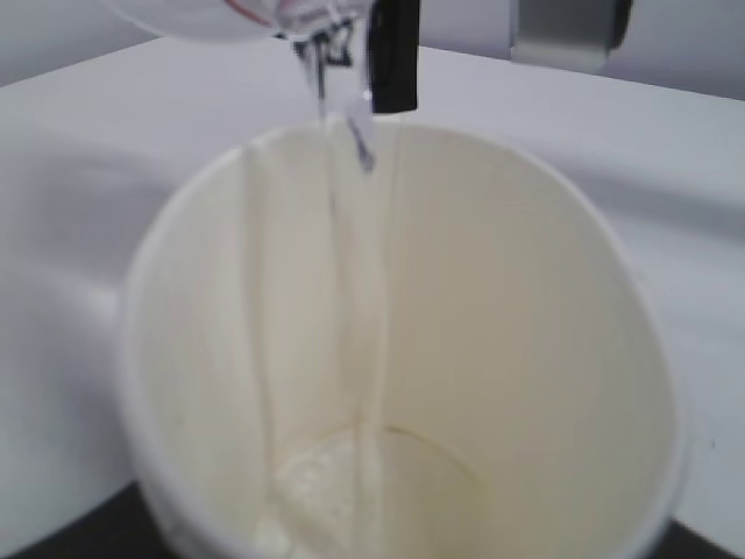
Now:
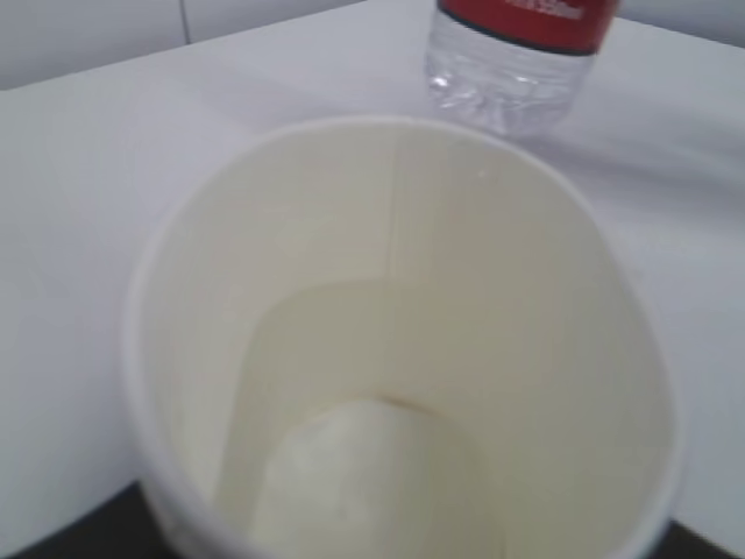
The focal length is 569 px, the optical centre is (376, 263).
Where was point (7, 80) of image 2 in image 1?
out of view
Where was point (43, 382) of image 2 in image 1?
out of view
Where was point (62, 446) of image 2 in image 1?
out of view
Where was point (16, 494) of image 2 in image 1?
out of view
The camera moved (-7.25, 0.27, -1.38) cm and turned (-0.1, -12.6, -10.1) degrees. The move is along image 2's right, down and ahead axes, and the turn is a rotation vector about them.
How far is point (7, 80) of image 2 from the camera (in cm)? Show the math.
Match in image 1: out of view, so can't triangulate
Depth ~ 36.4 cm
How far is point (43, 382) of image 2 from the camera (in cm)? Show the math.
Match in image 1: out of view, so can't triangulate
Depth ~ 18.7 cm
